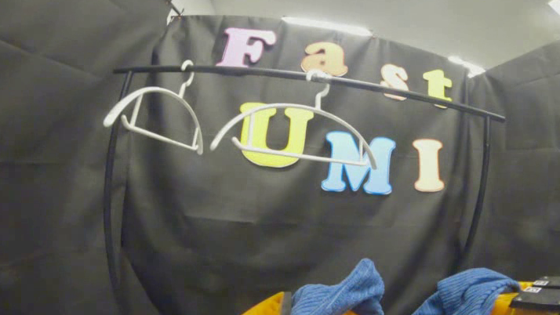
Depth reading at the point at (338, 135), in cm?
Maybe 116.8 cm.
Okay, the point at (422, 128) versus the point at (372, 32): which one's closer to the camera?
Pretty sure it's the point at (422, 128).
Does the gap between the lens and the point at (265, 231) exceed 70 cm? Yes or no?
yes
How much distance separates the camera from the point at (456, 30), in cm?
The depth is 211.2 cm.
